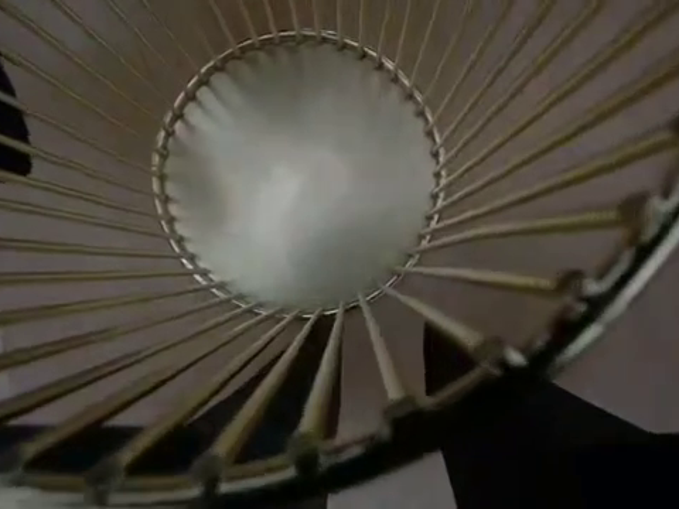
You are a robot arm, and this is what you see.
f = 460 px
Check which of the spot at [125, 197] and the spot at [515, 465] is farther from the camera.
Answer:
the spot at [125, 197]
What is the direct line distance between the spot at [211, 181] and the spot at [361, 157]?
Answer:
around 4.5 cm
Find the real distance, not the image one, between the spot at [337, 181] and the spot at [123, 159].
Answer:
around 6.5 cm
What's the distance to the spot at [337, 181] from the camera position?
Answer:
around 13.5 cm
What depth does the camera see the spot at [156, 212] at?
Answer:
around 13.8 cm
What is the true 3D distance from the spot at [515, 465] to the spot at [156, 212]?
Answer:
around 11.7 cm
